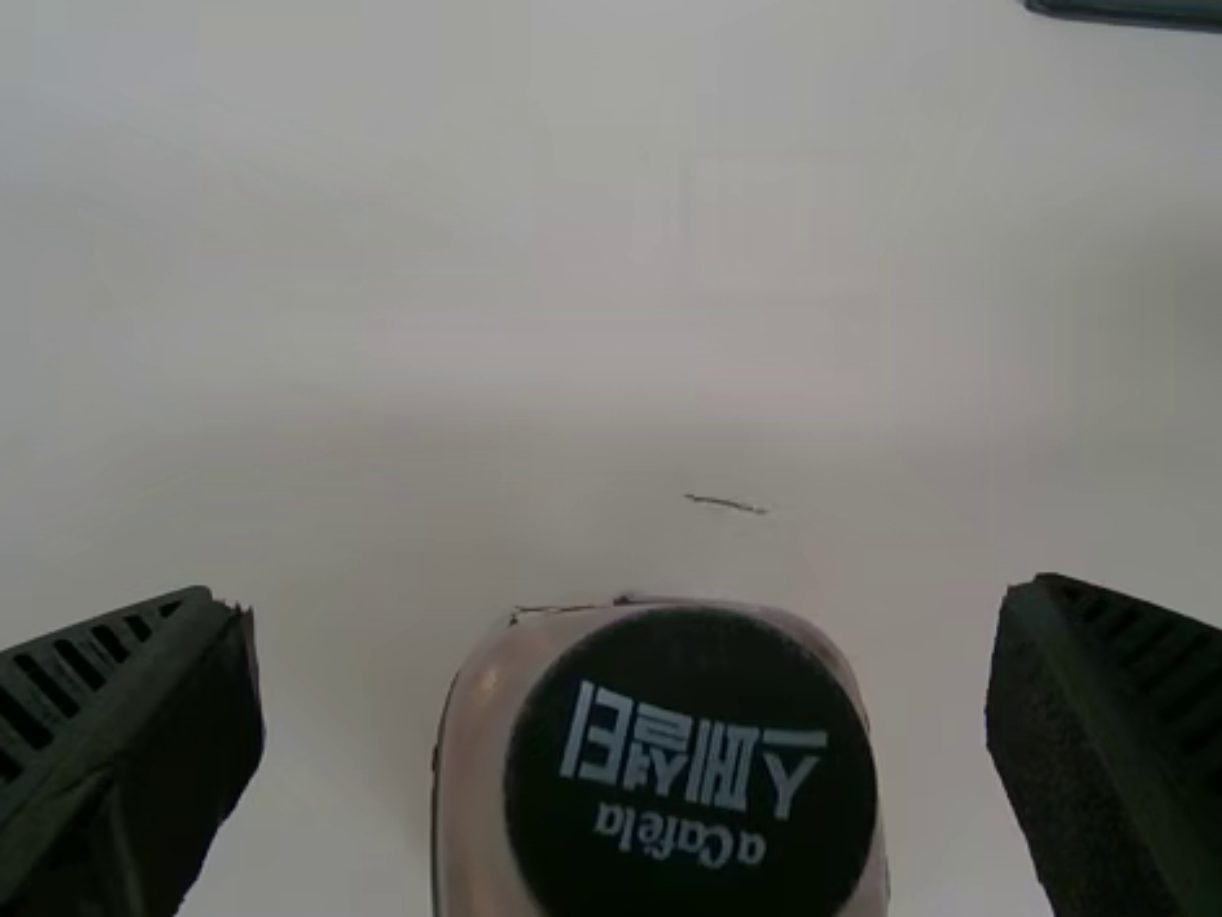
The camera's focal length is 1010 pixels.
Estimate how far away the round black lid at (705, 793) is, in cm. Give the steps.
Actual size ≈ 3.7 cm
Endpoints: (506, 793), (876, 793)
Size in the image = 876 − 506 = 370 px
Distance = focal length × actual size / size in the image = 1010 × 3.7 / 370 = 10.1 cm
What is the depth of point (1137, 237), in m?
0.341
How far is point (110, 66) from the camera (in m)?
0.318
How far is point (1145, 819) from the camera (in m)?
0.080
